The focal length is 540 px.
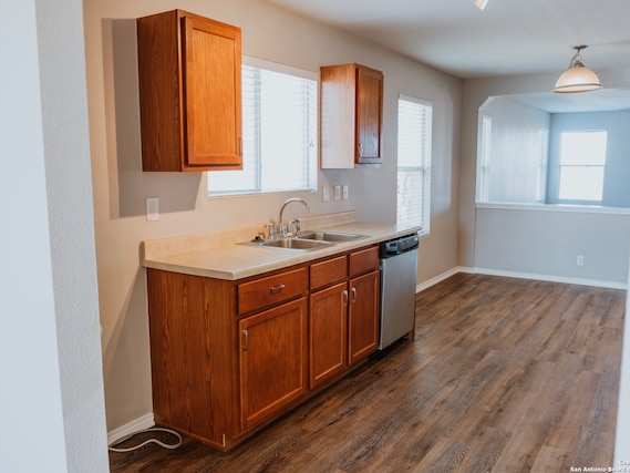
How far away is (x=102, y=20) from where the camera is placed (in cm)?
253

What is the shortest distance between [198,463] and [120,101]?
5.93 feet

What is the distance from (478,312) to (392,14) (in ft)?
9.47

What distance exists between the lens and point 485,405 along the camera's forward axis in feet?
10.6

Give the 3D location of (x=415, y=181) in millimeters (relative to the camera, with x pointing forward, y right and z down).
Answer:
(6020, 1130, -621)

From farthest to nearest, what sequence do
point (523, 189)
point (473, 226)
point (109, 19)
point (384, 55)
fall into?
1. point (523, 189)
2. point (473, 226)
3. point (384, 55)
4. point (109, 19)

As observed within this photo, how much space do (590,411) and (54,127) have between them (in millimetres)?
3203

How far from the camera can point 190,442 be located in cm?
276

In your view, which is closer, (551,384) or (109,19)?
(109,19)

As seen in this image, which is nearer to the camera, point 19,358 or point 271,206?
point 19,358

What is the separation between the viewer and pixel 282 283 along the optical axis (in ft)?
9.35

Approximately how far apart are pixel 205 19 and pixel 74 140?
1.72m

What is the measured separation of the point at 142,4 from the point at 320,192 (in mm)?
1964

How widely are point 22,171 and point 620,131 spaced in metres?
11.1

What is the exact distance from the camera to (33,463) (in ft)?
4.34

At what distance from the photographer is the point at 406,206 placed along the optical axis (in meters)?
5.87

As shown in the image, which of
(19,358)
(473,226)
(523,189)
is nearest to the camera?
(19,358)

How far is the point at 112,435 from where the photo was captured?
2740 millimetres

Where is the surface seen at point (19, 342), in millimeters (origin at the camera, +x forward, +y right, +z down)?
(1307, -725, 260)

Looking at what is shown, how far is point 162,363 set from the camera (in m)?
2.86

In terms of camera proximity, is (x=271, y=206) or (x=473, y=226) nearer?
(x=271, y=206)

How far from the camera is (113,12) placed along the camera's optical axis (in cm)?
257

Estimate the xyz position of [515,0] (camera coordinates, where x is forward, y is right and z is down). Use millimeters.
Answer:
(3537, 1319, -1553)
